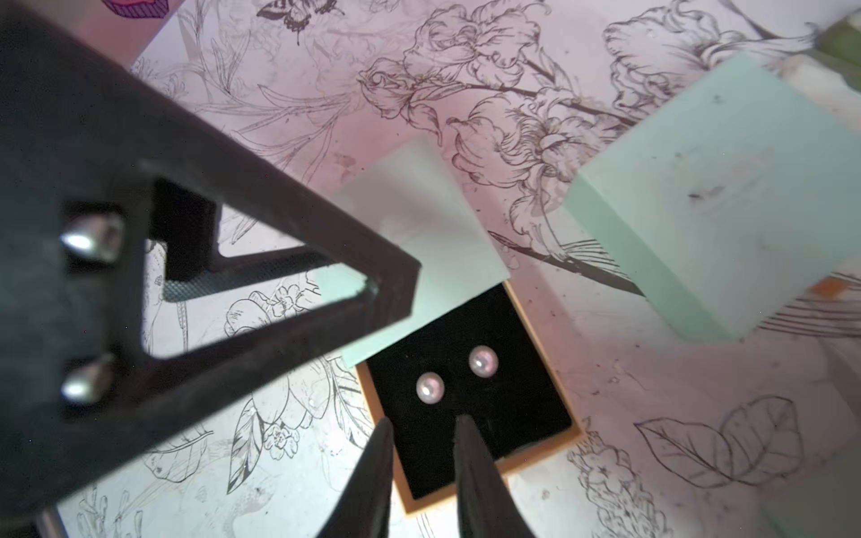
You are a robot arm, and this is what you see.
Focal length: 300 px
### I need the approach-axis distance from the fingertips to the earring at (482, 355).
To be level with the earring at (482, 355), the gripper must still advance 53 millimetres.

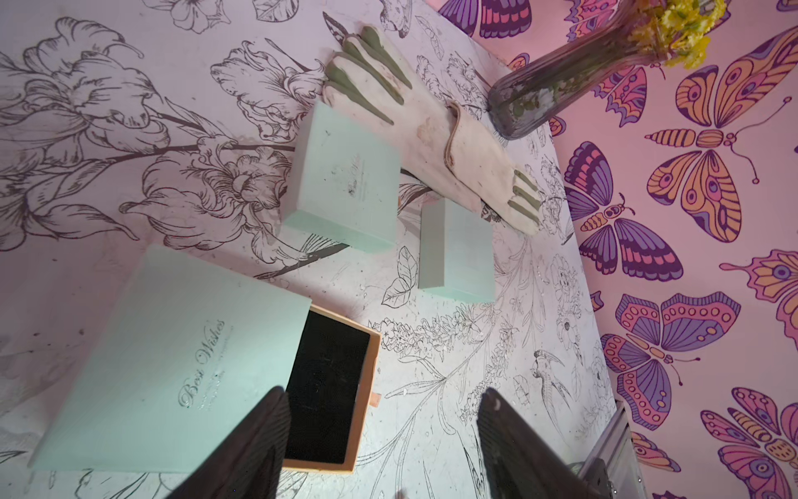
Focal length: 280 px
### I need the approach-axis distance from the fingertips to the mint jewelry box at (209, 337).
To be level with the mint jewelry box at (209, 337), the gripper must still advance 50 millimetres.

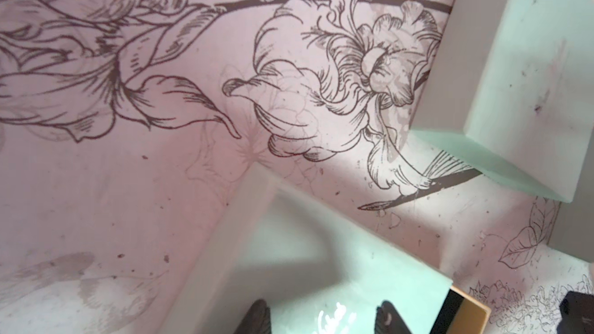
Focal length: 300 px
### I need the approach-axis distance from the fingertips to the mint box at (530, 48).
To be level with the mint box at (530, 48), the gripper must still advance 79 millimetres.

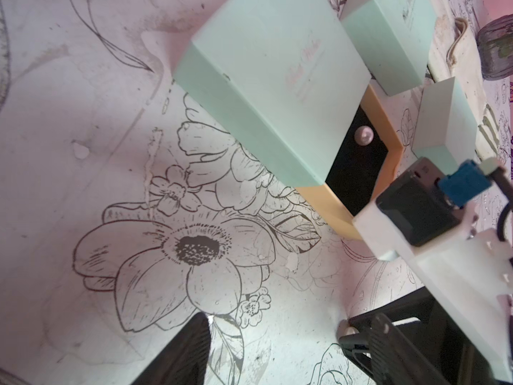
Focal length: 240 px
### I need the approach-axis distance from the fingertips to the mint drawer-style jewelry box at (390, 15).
To be level with the mint drawer-style jewelry box at (390, 15), the gripper must still advance 174 millimetres.

